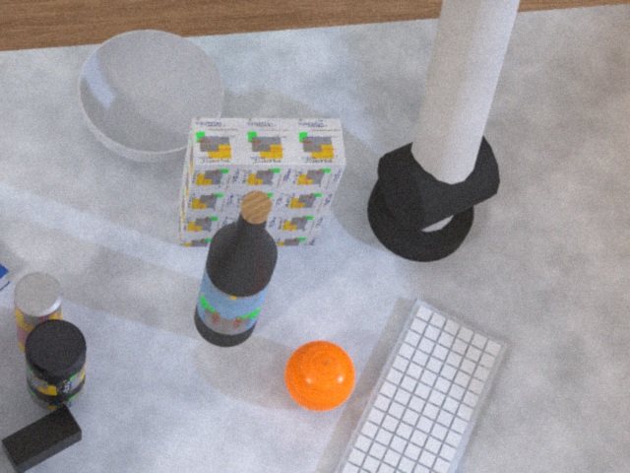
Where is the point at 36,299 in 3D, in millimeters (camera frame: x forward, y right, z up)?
(1446, -304, -68)

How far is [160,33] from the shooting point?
169.7 centimetres

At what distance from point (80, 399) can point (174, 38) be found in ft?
1.573

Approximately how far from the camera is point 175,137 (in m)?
1.715

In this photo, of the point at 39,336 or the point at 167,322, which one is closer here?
the point at 39,336

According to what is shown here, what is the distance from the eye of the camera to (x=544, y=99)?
1850 mm

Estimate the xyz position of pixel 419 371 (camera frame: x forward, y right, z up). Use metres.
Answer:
(1.613, 0.128, -0.165)

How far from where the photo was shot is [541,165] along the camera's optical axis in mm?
1799

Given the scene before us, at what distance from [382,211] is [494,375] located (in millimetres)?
250

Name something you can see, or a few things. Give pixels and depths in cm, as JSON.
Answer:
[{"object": "can", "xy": [35, 303], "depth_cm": 144.4}, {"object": "bottle", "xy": [236, 275], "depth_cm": 143.2}]

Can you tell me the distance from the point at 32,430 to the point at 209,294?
0.248 meters

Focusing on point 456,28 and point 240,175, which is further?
point 240,175

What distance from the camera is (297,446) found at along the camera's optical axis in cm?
156.2

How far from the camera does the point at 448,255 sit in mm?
1706

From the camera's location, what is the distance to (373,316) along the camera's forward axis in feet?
5.429

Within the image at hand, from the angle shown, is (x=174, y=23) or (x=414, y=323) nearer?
(x=414, y=323)

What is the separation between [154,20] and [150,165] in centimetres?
96.3

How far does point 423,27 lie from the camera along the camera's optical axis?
1.870 metres
